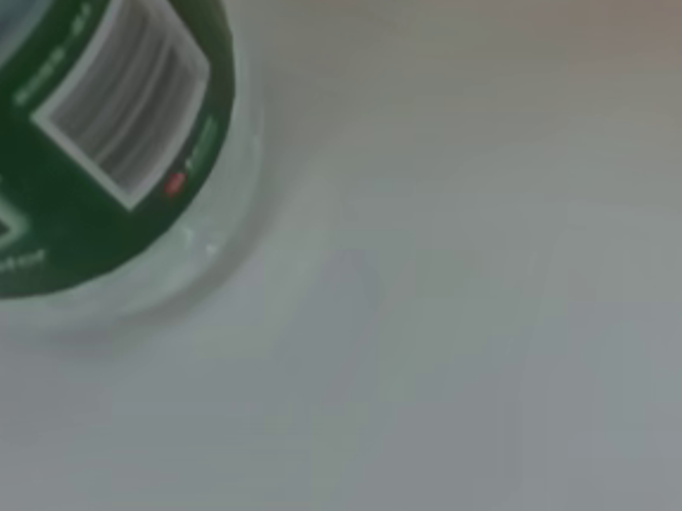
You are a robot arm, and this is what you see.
Query: how far apart the surface at (x=217, y=148) and the surface at (x=286, y=502)
Round it.
Result: 5 cm
Query: Camera-wise, the surface at (x=217, y=148) or the surface at (x=17, y=62), which is closer?
Result: The surface at (x=17, y=62)
Query: How far from the camera would you say the surface at (x=493, y=196) is? Round it.
Result: 21 cm
Query: the depth at the surface at (x=623, y=326)? Round it.
Result: 20 cm
Query: How far from the camera would you say the surface at (x=360, y=386) is? Round it.
Result: 21 cm
Query: Could you estimate how far the surface at (x=545, y=291) is from the camera? Round it.
Result: 21 cm
Query: Where along the depth axis is the surface at (x=286, y=502), counting from the camera? Round it.
Result: 20 cm
